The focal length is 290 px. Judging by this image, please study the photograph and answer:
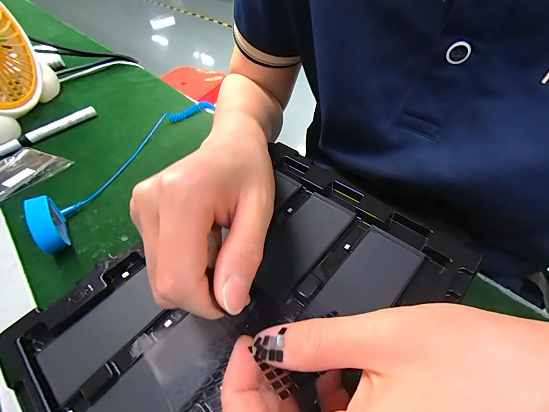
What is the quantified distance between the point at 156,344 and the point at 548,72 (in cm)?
27.1

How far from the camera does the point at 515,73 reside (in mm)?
156

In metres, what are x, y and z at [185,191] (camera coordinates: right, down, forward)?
(-0.038, -0.006, 0.125)

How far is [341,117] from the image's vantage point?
0.748 ft

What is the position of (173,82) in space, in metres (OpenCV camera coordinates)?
(-0.394, -0.485, 1.144)

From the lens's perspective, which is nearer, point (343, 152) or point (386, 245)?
point (386, 245)

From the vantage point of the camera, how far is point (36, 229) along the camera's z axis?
0.888 feet

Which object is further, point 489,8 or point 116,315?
point 116,315

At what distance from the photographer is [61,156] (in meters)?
0.398

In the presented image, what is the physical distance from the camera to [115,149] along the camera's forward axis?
0.413 m

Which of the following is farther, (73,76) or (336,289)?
(73,76)

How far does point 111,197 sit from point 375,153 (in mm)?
309

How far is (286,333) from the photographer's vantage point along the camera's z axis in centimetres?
12.5

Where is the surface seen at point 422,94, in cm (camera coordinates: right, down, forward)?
(9.6, -7.2, 18.7)

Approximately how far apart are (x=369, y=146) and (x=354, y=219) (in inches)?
2.39

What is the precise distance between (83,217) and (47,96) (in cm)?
33.1

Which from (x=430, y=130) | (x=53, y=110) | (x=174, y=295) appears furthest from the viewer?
(x=53, y=110)

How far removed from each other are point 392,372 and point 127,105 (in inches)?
21.15

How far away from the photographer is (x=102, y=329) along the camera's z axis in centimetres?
20.9

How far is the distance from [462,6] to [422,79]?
0.042 m

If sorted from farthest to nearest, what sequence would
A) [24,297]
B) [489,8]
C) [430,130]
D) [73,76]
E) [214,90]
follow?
[214,90], [73,76], [24,297], [430,130], [489,8]

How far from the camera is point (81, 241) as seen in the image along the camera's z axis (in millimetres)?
306

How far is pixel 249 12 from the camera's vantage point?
0.278 metres
